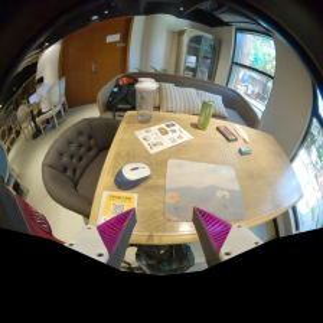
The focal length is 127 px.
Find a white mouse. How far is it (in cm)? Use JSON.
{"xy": [136, 170], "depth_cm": 35.5}
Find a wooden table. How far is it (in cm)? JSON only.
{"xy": [216, 152], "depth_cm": 49.1}
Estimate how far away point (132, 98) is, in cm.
114.6
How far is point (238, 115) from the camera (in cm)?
132.5
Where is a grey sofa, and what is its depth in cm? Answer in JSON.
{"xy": [75, 156], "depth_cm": 62.8}
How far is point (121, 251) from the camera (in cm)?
8.4
